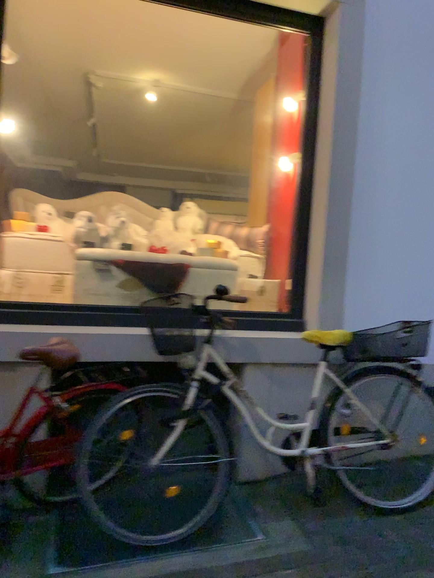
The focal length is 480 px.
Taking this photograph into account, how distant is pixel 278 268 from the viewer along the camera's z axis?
3020mm

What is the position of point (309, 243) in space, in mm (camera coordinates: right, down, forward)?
(552, -229, 2826)

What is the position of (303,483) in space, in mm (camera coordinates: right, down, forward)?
(482, 1115, 2662)

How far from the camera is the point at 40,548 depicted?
2.09m

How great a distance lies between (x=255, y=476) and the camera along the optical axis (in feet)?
8.86

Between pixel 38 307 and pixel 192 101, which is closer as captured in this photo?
pixel 38 307

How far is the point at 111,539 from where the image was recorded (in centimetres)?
216

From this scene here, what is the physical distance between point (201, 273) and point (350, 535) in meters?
1.58

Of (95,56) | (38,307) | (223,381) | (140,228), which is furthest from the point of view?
(95,56)

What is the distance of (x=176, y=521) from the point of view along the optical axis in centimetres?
229

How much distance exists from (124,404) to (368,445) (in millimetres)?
1261

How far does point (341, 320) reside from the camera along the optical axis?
2.86 m

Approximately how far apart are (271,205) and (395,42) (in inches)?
48.1

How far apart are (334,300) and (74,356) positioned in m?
1.50

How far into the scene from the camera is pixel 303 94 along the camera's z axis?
2.91 metres

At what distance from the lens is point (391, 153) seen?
2920 millimetres

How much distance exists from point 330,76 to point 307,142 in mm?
381

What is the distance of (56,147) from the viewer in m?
2.59

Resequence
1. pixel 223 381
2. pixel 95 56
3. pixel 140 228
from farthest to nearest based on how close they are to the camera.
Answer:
pixel 95 56, pixel 140 228, pixel 223 381

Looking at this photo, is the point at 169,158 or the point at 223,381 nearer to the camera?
the point at 223,381

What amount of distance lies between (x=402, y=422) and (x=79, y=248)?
6.50ft

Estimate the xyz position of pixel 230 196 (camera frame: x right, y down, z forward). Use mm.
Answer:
(87, -519, 2879)

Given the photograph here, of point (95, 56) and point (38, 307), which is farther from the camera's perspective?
point (95, 56)
